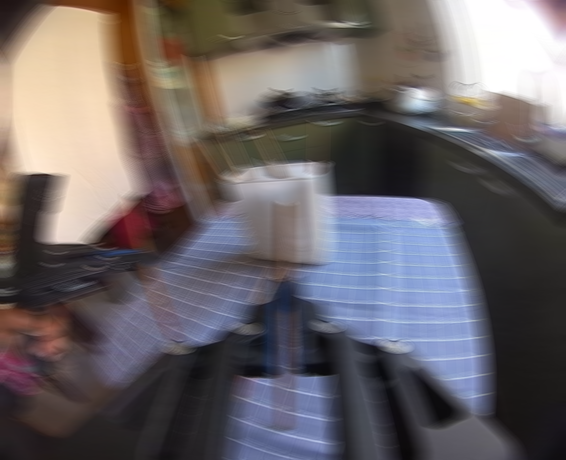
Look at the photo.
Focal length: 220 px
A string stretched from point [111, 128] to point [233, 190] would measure 1197 mm.
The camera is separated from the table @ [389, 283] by 294 mm.
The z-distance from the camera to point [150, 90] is 909 mm.
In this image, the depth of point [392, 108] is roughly 1426 mm.
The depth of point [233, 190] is 321 mm.
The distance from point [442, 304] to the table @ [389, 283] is 92 mm.
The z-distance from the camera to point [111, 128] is 870 mm.
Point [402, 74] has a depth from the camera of 1310 mm.
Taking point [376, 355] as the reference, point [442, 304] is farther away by 173 mm.
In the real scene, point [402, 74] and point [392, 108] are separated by 405 mm, point to point.
